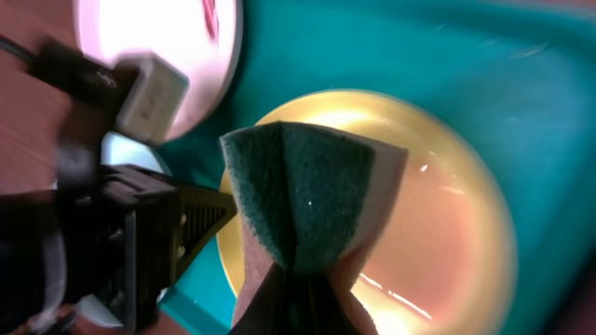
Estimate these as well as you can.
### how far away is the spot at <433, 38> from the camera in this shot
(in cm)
Roughly 17.7 cm

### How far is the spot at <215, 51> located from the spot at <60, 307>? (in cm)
Roughly 18.8 cm

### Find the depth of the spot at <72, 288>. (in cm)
Roughly 13.6 cm

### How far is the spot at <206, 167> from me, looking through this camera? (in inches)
Roughly 10.3 in

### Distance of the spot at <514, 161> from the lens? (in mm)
Roughly 164 mm

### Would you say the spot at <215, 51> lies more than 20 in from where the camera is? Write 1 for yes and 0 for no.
0

